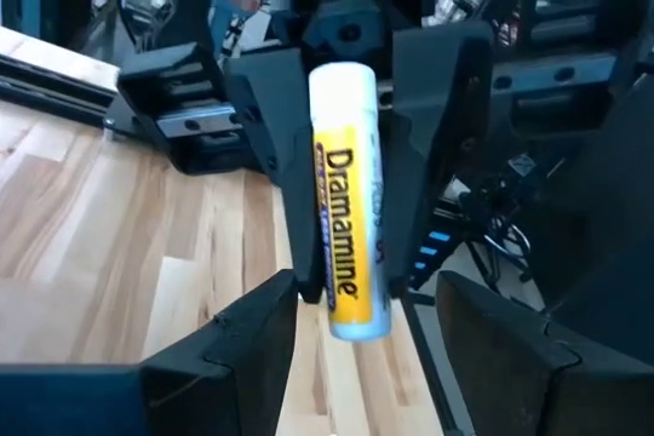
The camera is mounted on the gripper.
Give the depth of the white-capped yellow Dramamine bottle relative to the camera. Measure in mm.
107 millimeters
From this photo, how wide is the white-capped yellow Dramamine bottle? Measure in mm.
17 millimeters
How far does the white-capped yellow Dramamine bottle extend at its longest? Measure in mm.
77 millimeters
